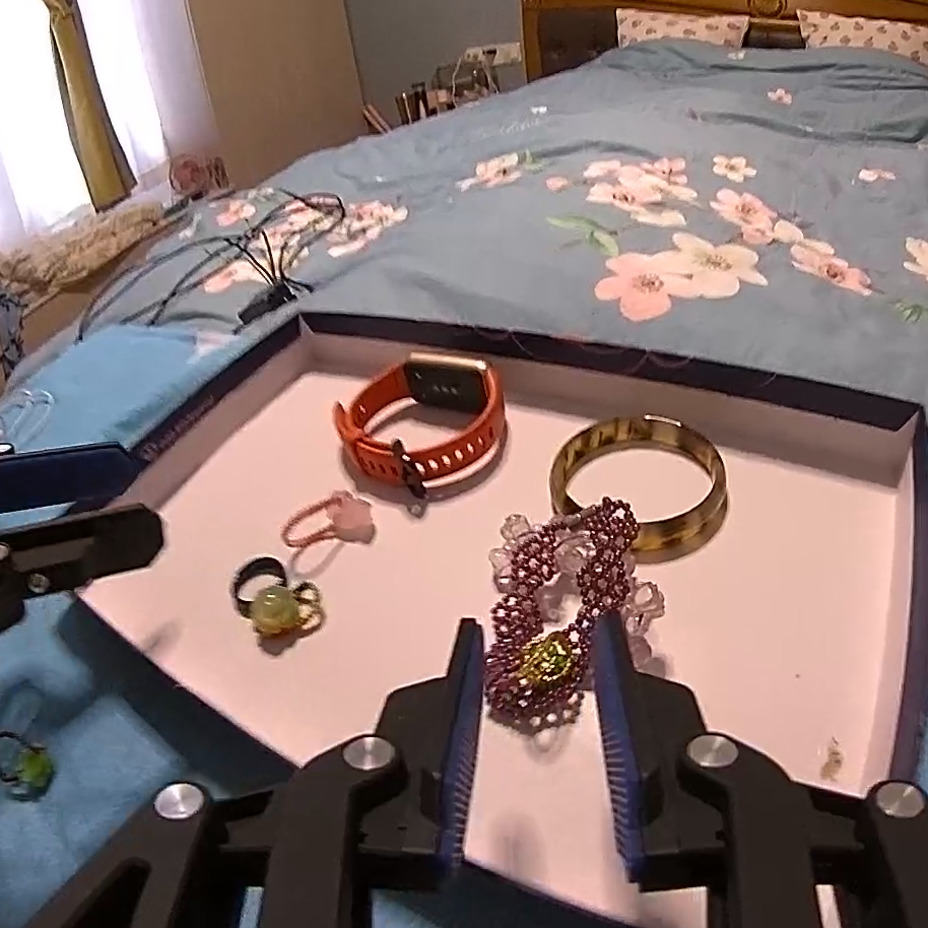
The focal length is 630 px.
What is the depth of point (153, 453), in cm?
24.2
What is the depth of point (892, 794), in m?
0.064
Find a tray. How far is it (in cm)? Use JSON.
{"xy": [799, 621], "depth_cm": 17.1}
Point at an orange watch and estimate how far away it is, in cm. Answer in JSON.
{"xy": [450, 383], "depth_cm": 25.6}
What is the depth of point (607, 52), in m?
1.608
